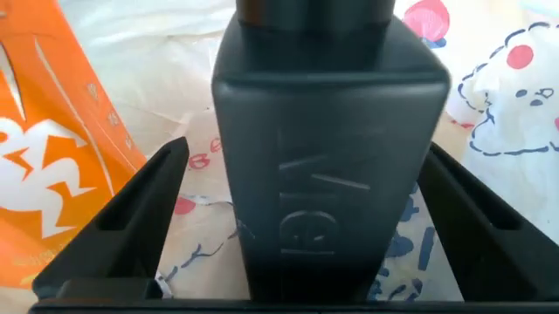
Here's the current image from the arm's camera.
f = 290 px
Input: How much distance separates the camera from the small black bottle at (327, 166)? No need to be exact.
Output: The depth is 5 cm.
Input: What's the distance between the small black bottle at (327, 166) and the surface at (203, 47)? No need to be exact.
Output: Roughly 23 cm.
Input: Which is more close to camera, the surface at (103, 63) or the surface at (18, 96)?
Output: That's the surface at (18, 96).
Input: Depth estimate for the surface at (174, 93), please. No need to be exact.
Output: Estimated at 22 cm.
